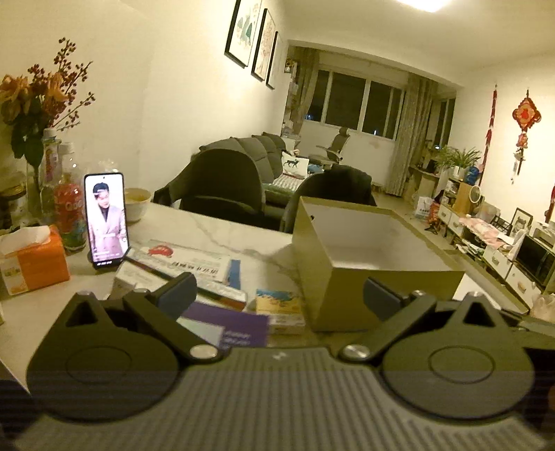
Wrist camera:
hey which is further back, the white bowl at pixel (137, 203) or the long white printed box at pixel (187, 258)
The white bowl is further.
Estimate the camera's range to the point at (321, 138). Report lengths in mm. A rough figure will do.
Maybe 4598 mm.
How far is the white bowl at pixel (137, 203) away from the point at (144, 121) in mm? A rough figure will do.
approx 531 mm
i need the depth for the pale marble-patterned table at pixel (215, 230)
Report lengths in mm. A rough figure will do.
Maybe 601 mm.
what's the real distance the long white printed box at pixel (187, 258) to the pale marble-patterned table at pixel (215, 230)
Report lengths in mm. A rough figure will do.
Estimated: 246 mm.
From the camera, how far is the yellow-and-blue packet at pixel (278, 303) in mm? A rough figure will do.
It's 367 mm away.
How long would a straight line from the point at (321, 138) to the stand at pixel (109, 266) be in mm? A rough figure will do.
It's about 4677 mm.
